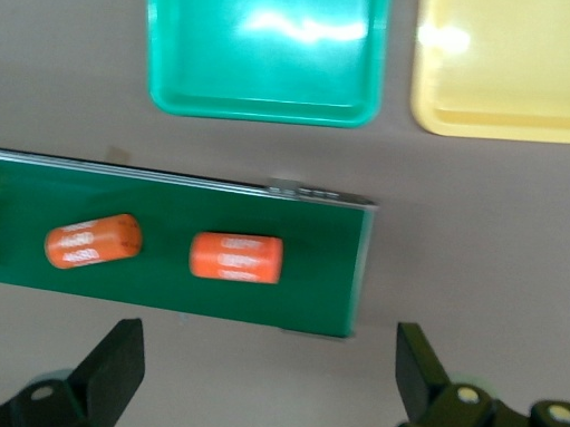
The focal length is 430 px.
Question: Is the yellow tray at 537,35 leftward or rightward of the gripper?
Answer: Right

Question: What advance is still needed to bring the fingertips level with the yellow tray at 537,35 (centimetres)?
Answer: Roughly 31.1 centimetres

